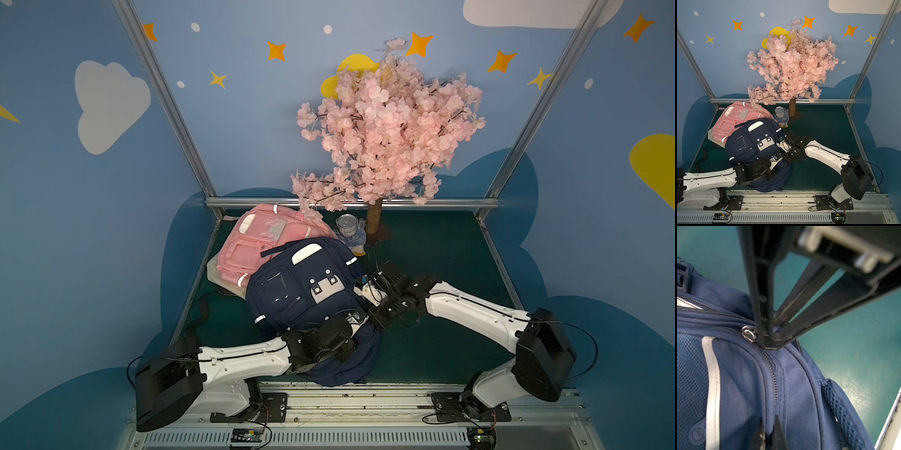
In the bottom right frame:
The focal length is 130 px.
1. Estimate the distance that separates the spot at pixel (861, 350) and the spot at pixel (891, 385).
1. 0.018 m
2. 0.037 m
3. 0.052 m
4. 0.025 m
3
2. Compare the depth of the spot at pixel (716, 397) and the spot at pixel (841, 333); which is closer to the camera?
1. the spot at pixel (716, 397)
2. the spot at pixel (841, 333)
1
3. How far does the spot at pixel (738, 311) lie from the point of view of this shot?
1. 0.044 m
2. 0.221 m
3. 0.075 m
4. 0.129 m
4
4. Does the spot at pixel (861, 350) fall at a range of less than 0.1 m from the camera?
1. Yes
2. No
2
